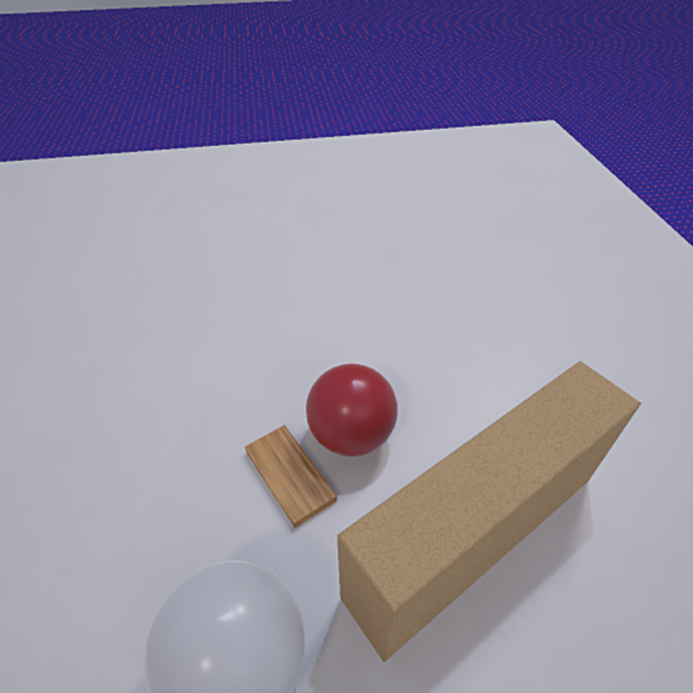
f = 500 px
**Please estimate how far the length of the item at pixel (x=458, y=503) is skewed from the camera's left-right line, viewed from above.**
36°

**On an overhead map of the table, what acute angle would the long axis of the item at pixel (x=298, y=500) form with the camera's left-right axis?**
55°

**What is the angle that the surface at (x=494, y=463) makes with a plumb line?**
90°

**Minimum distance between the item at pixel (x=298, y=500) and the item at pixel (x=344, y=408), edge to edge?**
1.2 cm

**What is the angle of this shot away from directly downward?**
44°

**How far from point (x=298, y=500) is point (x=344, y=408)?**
6.1 cm

